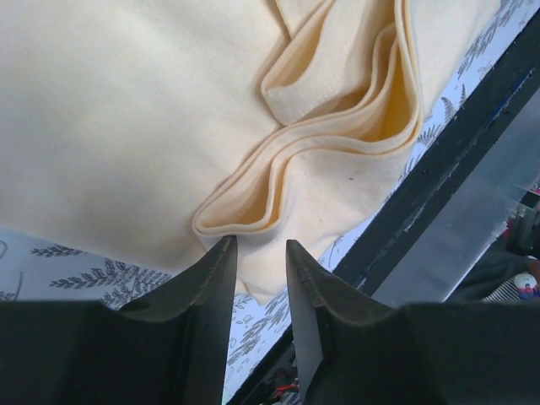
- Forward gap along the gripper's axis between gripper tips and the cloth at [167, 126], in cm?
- 1.7 centimetres
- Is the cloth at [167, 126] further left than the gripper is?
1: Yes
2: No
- 1: Yes
